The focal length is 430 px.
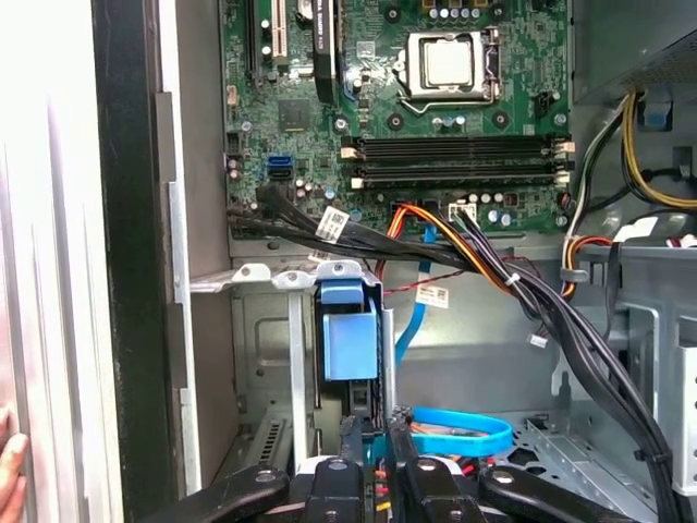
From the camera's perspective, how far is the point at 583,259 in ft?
0.941

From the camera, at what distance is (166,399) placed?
0.507ft

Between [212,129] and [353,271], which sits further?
[212,129]

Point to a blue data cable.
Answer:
[463, 445]

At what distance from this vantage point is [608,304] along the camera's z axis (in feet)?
0.813

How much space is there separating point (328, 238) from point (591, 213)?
209 mm

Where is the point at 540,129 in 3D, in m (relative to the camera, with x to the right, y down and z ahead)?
(0.138, -0.099, 0.306)

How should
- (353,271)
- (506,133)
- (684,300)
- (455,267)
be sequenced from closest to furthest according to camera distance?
1. (353,271)
2. (684,300)
3. (455,267)
4. (506,133)

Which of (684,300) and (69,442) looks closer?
(684,300)

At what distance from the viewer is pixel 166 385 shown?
155mm

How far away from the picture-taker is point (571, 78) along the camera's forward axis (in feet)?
1.016

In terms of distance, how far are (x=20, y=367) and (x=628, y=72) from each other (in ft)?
1.539

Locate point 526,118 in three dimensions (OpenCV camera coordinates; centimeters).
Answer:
(12.8, -10.7, 30.6)

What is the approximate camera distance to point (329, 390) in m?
0.177

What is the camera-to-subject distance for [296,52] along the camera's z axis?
0.298 meters

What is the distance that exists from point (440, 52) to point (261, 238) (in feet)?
0.593

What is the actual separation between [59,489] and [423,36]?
436 millimetres

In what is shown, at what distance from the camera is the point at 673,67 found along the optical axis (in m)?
0.252
